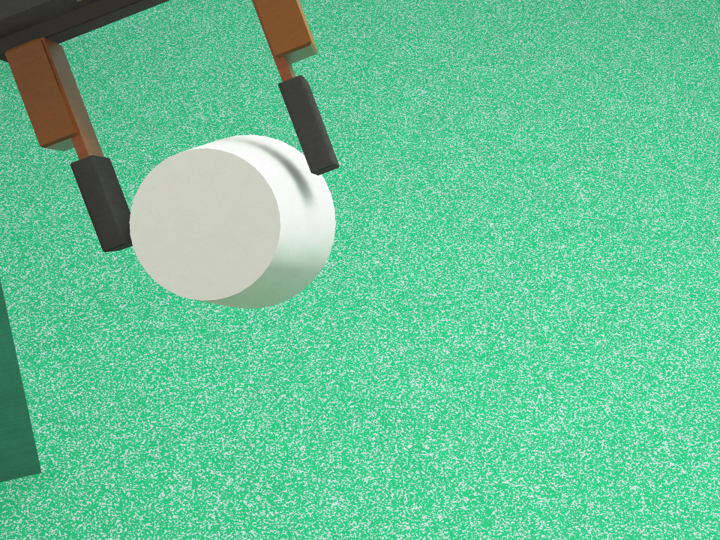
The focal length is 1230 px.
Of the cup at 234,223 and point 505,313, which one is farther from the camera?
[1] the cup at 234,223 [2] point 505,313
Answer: [2]
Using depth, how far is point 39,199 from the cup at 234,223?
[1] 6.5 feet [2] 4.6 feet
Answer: [1]
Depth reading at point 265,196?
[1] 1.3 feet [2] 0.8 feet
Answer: [1]
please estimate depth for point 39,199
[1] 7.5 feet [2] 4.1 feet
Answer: [1]
